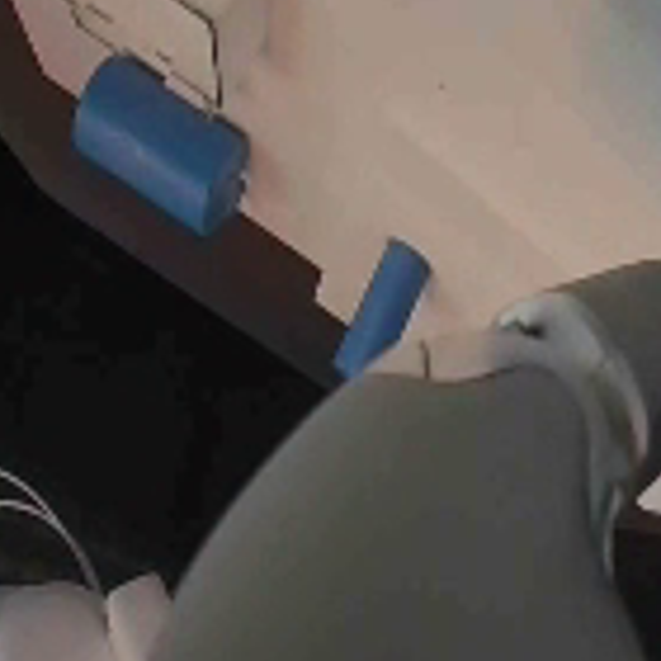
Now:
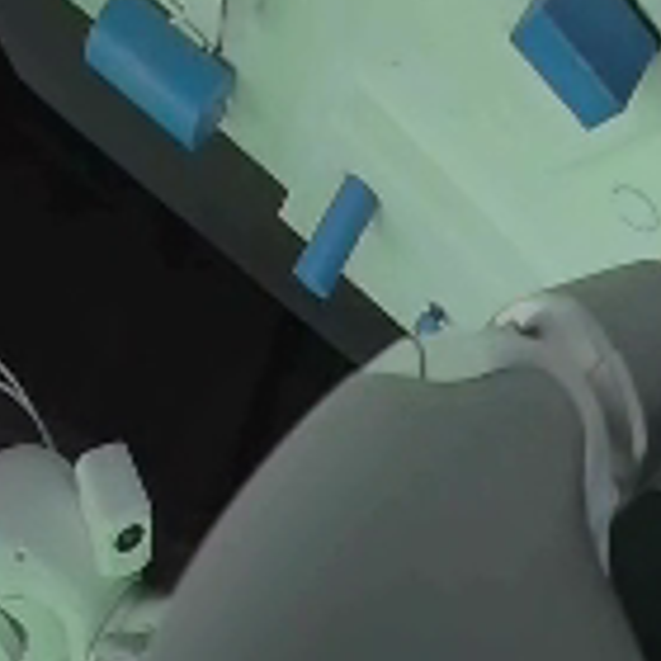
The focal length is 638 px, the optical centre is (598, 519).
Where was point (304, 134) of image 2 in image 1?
[335, 199]
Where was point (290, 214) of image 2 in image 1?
[326, 298]
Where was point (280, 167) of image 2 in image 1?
[312, 244]
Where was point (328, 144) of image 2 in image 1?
[364, 206]
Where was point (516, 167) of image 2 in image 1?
[614, 202]
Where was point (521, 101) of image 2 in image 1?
[629, 104]
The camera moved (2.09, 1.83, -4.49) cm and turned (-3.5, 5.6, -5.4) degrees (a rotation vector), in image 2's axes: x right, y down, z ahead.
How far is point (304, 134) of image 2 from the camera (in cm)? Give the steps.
Same point in image 1: (335, 199)
Lens distortion: too large to triangulate
Depth by eye ≈ 23.6 cm
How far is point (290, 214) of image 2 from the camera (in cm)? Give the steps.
Same point in image 1: (326, 298)
Lens distortion: too large to triangulate
Depth by eye ≈ 29.7 cm
